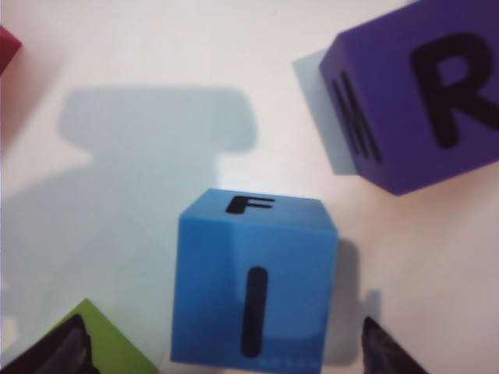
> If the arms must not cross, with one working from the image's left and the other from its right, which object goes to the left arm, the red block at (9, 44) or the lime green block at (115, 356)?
the red block
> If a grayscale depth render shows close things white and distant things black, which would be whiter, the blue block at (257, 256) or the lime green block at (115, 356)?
the blue block
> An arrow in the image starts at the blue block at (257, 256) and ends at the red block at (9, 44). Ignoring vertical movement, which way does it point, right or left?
left
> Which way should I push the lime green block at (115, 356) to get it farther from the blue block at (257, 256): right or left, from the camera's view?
left
